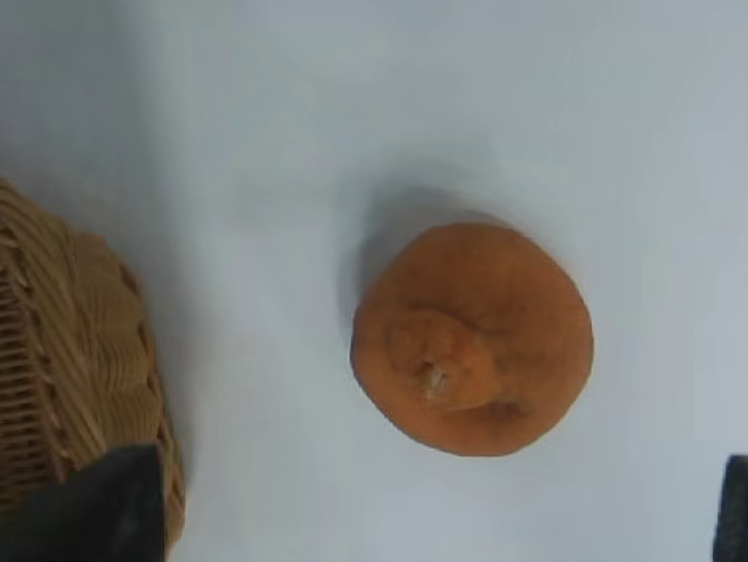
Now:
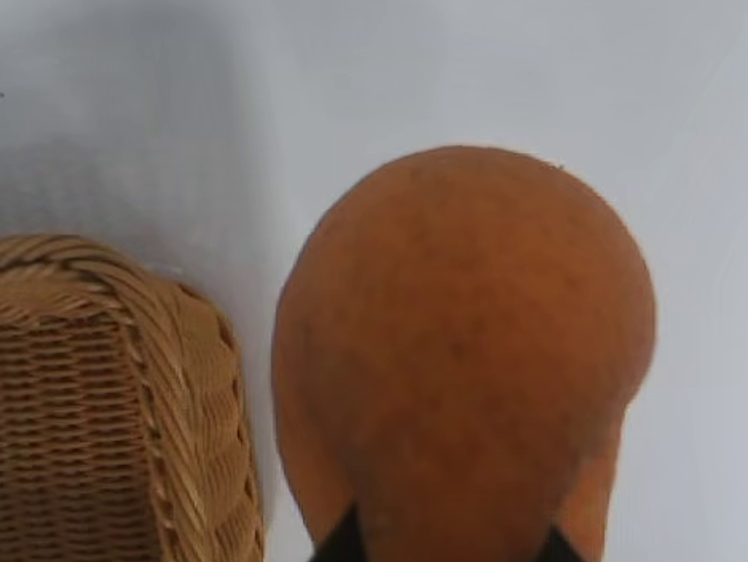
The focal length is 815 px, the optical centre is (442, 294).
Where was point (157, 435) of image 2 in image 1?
[46, 360]
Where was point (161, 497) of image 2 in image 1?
[55, 424]
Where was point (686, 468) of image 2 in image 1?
[599, 380]
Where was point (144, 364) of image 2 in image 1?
[30, 288]
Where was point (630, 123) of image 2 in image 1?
[520, 42]
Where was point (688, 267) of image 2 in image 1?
[586, 180]
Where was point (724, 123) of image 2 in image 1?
[609, 35]
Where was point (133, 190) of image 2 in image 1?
[26, 146]
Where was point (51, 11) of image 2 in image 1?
out of view
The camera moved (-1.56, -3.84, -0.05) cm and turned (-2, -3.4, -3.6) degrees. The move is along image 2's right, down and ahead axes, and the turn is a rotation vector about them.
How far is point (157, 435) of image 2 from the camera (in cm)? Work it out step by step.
Same point in image 1: (46, 360)
Lens distortion: small
Without the rotation = (46, 360) rotated by (2, 3.4, 3.6) degrees = (102, 307)
Shift in y = 307 − 435 = -128 px
Pixels from centre = 307 − 294 = 13 px
Depth = (focal length × move down − pixels from centre × move ahead) ÷ shift = (815 × (-3.84) − 13 × (-0.05)) ÷ (-128) = (-3129.6 − (-0.65)) ÷ (-128) = -3128.95 ÷ (-128) = 24.4 cm
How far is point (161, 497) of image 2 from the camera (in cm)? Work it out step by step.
Same point in image 1: (55, 424)
Lens distortion: small
Without the rotation = (55, 424) rotated by (2, 3.4, 3.6) degrees = (108, 370)
Shift in y = 370 − 497 = -127 px
Pixels from centre = 370 − 294 = 76 px
Depth = (focal length × move down − pixels from centre × move ahead) ÷ shift = (815 × (-3.84) − 76 × (-0.05)) ÷ (-127) = (-3129.6 − (-3.8)) ÷ (-127) = -3125.8 ÷ (-127) = 24.6 cm
